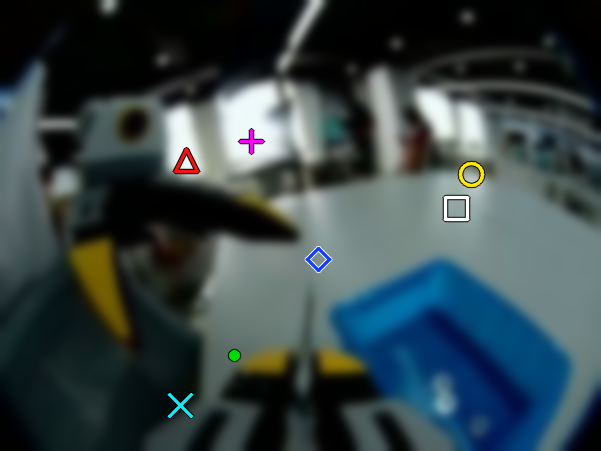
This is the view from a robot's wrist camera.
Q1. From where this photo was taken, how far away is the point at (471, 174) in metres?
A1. 0.766 metres, roughly.

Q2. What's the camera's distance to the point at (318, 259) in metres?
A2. I'd estimate 0.299 metres.

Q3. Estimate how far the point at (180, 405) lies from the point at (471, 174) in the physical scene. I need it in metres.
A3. ~1.229 metres

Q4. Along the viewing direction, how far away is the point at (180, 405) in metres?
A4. I'd say 0.109 metres.

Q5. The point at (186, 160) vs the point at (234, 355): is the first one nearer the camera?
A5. No

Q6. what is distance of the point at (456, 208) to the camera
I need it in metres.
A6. Somewhere near 0.402 metres.

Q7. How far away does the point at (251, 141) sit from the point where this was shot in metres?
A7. 3.789 metres or so.

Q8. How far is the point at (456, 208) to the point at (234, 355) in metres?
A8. Close to 0.523 metres.

